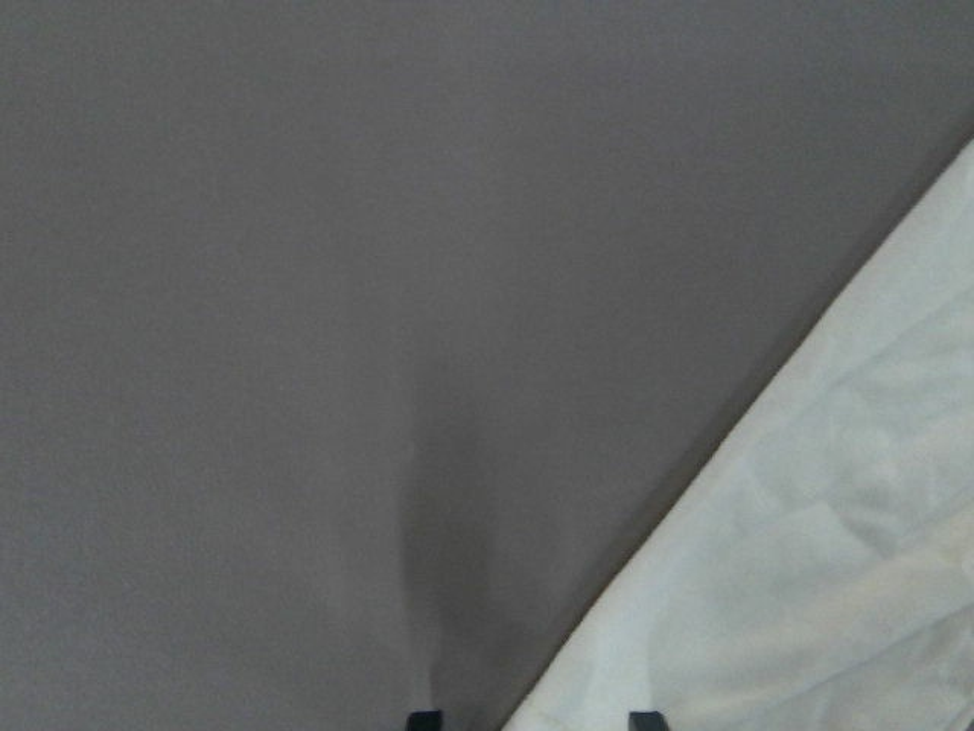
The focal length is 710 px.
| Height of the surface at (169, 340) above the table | 0.0 centimetres. |
